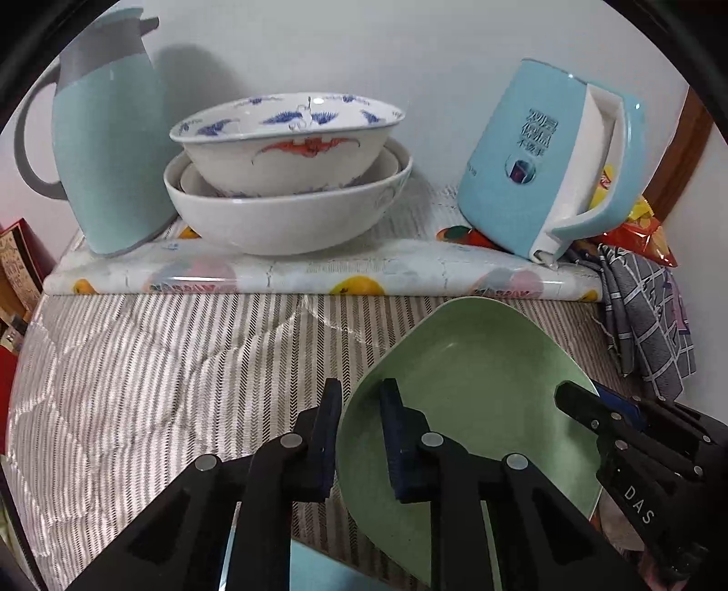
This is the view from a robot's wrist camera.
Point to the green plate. (473, 390)
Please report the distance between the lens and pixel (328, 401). 101 mm.
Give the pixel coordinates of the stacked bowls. (286, 172)
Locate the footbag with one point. Not in the image.
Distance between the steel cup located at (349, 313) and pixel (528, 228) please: Not found.
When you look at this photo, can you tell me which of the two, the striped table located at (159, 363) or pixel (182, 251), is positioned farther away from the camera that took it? Pixel (182, 251).
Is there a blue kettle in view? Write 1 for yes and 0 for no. 1
